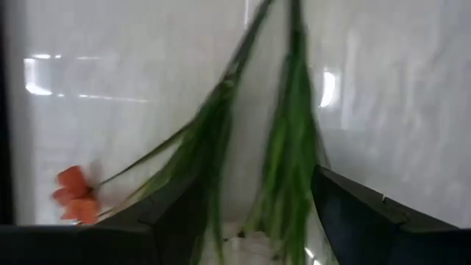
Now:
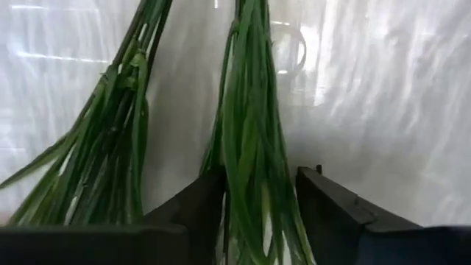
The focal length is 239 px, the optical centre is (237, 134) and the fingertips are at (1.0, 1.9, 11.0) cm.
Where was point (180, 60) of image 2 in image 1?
[253, 88]
